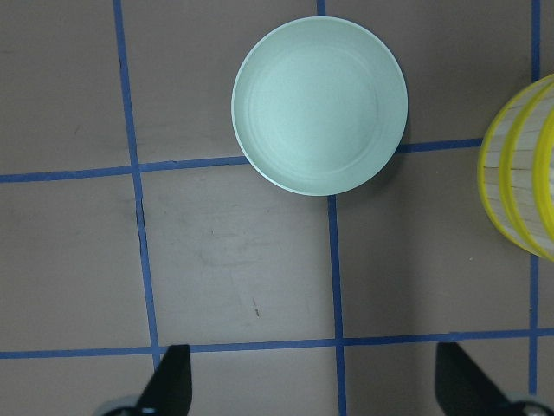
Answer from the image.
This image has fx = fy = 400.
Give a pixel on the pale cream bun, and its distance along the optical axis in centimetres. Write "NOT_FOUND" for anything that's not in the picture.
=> NOT_FOUND
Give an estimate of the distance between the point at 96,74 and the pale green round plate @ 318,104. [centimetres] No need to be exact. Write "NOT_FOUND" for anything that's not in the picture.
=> Approximately 27 centimeters.
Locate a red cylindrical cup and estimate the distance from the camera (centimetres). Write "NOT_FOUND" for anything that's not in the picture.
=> NOT_FOUND
